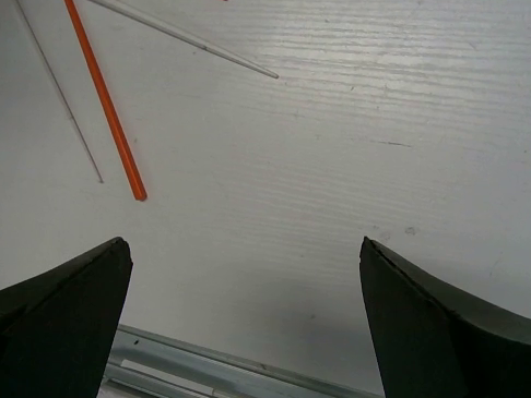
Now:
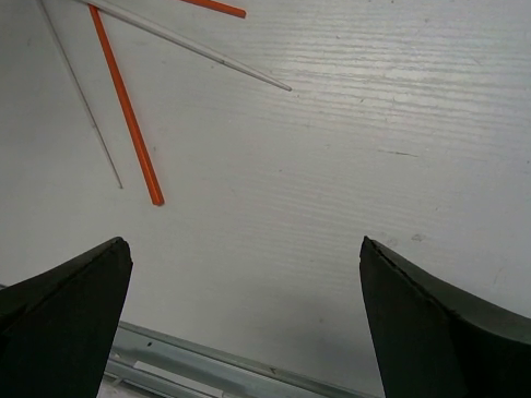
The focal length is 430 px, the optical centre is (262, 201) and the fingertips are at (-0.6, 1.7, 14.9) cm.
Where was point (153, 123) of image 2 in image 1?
[132, 114]
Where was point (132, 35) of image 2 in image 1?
[108, 19]
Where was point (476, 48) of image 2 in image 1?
[472, 32]
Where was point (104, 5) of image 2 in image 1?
out of view
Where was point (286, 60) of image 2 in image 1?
[272, 45]
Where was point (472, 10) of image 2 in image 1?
out of view
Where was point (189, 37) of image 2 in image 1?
[168, 21]
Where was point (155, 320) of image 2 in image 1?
[143, 318]
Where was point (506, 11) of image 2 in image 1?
out of view
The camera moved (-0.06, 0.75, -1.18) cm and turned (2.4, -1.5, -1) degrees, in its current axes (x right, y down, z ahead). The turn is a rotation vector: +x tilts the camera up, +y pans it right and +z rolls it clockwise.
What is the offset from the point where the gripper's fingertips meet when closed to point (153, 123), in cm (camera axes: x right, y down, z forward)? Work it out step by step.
In image 1: (132, 114)
Lens distortion: small
With the camera's turn undone = (132, 114) rotated by (-2.4, 1.5, 1) degrees = (146, 131)
Parallax in y = 131 - 123 = 8 px, too small to triangulate
Depth by eye ~ 31.1 cm
Right of the camera = (x - centre x) * depth / focal length = (153 - 262) * 31.1 / 430 = -7.9 cm
Down from the camera = (y - centre y) * depth / focal length = (123 - 201) * 31.1 / 430 = -5.6 cm
Offset = (right, down, depth) - fingertips = (-7.9, -5.6, 31.1) - (-0.6, 1.7, 14.9) = (-7.3, -7.3, 16.2) cm
If I closed now, would that point be between the fingertips? no
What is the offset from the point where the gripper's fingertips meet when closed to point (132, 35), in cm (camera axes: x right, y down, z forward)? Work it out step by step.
In image 1: (108, 19)
Lens distortion: small
With the camera's turn undone = (108, 19) rotated by (-2.4, 1.5, 1) degrees = (126, 39)
Parallax in x = 126 - 132 = -6 px, too small to triangulate
Depth by eye ~ 31.3 cm
Right of the camera = (x - centre x) * depth / focal length = (132 - 262) * 31.3 / 430 = -9.5 cm
Down from the camera = (y - centre y) * depth / focal length = (35 - 201) * 31.3 / 430 = -12.1 cm
Offset = (right, down, depth) - fingertips = (-9.5, -12.1, 31.3) - (-0.6, 1.7, 14.9) = (-8.9, -13.8, 16.4) cm
If I closed now, would that point be between the fingertips? no
